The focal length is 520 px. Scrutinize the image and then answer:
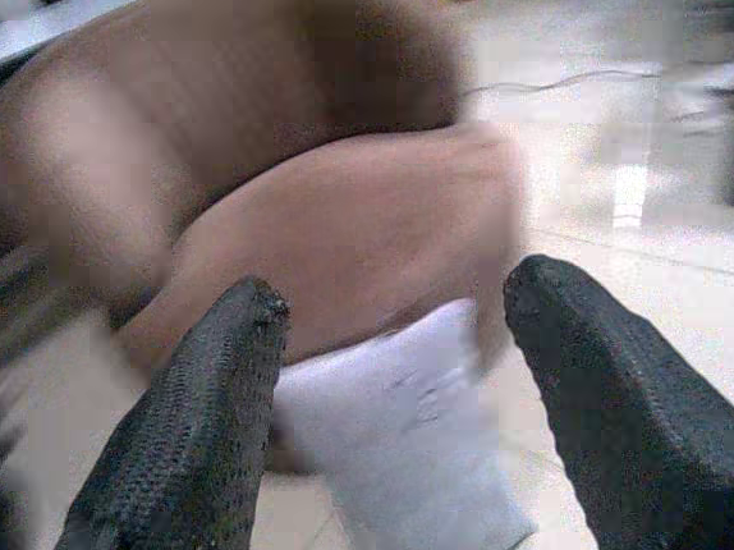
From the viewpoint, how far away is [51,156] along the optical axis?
2.675 feet

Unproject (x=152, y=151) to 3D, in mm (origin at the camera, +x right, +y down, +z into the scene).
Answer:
(-372, -215, 900)

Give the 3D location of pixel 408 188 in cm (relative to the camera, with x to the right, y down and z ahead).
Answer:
(6.7, -13.8, 83.7)

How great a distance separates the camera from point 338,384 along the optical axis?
62.8 cm

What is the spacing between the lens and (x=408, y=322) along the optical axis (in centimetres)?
68.8

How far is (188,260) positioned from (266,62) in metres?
0.417

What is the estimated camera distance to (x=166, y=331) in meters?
0.767

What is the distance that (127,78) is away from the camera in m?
0.899

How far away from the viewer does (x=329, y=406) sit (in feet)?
2.061

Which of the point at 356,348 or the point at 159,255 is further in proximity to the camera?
the point at 159,255

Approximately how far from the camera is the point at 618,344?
71 millimetres

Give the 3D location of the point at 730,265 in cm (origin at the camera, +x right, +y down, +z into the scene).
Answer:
(72.8, -1.9, 105.2)

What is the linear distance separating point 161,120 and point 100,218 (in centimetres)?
21.9

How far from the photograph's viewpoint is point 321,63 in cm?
100.9

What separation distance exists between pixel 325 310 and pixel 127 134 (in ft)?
1.610

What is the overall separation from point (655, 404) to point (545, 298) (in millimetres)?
29

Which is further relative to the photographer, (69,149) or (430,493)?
(69,149)

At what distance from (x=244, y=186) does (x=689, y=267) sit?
0.910 m

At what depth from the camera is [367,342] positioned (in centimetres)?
65.6

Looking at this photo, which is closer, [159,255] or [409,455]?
[409,455]

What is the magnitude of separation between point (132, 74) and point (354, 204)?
1.525 ft
